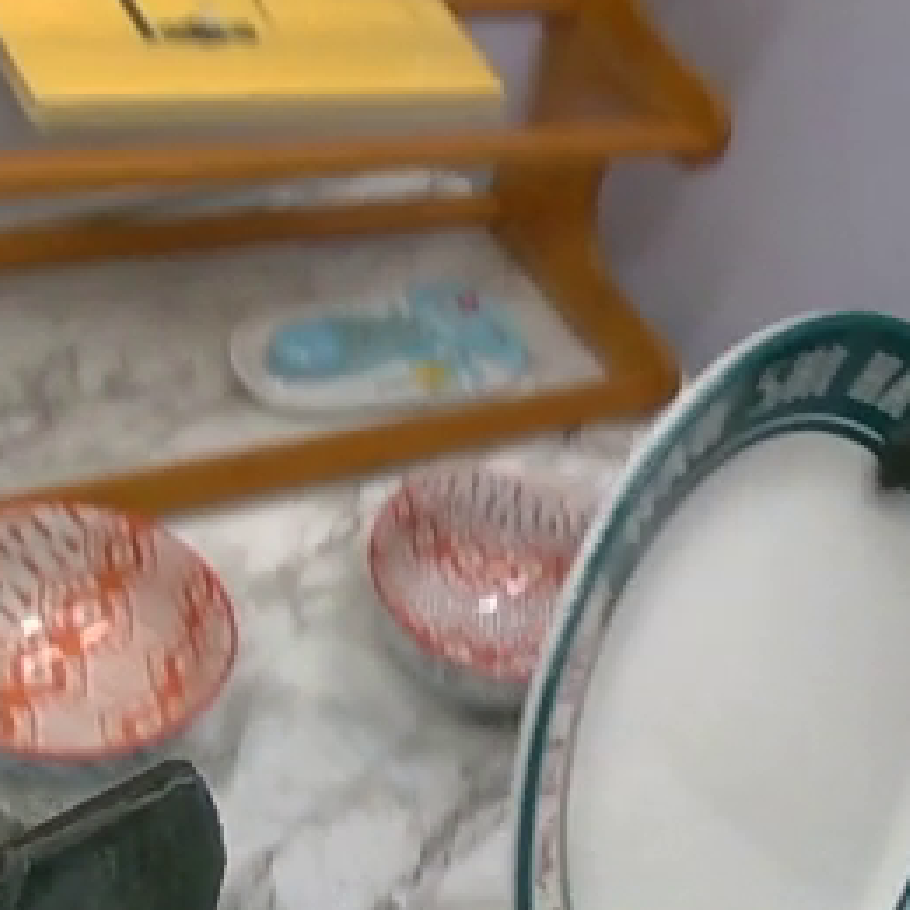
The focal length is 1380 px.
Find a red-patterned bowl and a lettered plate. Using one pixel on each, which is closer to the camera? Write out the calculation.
Red-patterned bowl: at (54, 631), depth ~ 53.9 cm
Lettered plate: at (792, 642), depth ~ 32.6 cm
Compare the depths: 32.6 < 53.9
Answer: lettered plate
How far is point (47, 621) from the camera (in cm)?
53.9
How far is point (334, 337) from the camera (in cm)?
70.1
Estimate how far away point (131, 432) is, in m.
0.641
